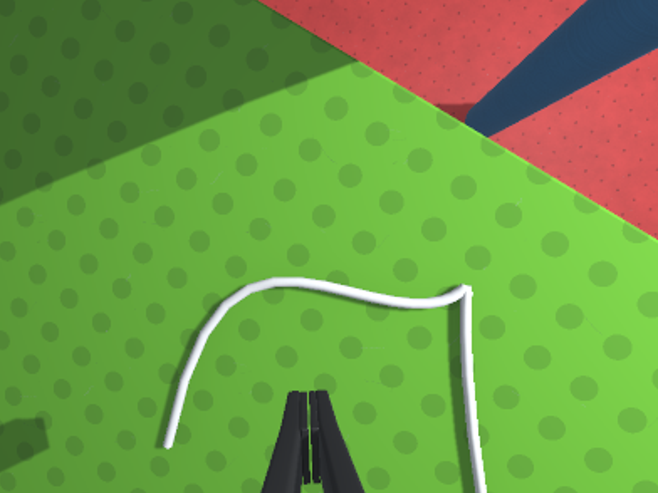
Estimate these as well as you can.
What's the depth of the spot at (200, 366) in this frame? 293mm.
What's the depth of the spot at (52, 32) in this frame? 276mm.
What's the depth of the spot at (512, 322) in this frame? 267mm.
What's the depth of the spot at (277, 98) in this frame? 265mm.
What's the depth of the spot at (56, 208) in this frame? 291mm.
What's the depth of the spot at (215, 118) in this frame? 271mm.
